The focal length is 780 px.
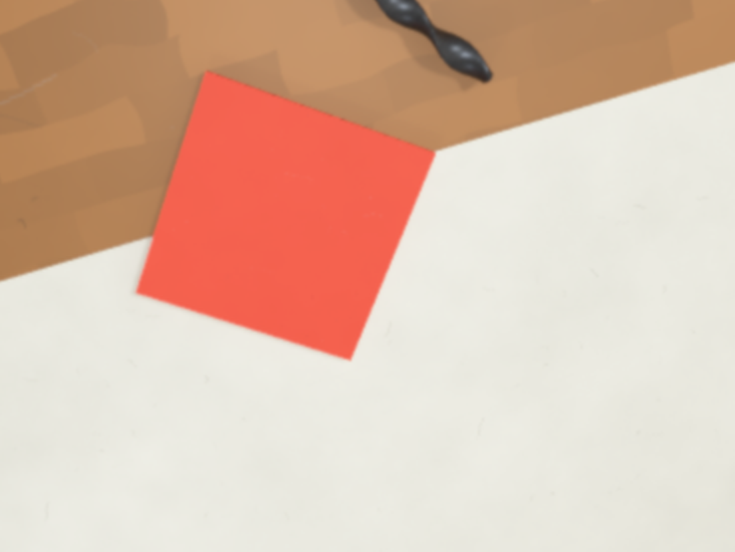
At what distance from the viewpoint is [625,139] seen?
0.287 m

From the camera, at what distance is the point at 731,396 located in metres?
0.329

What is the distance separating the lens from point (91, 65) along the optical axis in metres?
0.256

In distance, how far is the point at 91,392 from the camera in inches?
11.69

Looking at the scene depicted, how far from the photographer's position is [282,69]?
10.38 inches

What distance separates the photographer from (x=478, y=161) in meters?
0.283

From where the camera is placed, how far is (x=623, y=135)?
286mm

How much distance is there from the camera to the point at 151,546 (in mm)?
324
